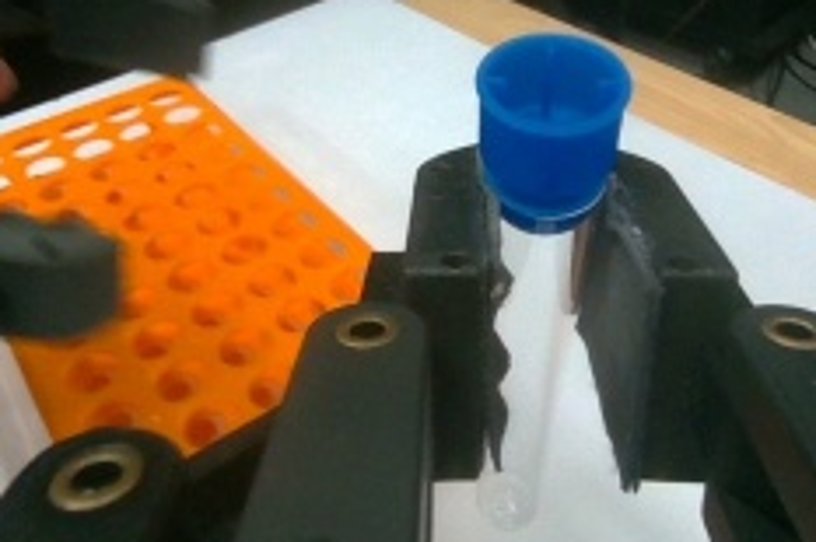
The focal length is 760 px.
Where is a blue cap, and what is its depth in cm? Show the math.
Location: (551, 78)
Edges: (553, 36), (553, 229)
Apparent size = 229 - 36 = 193 px
True size ≈ 2.0 cm
Depth = focal length · true size / apparent size = 760 · 2.0 / 193 = 7.9 cm
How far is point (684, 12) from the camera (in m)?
1.538
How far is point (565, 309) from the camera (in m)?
0.091
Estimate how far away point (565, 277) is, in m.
0.088
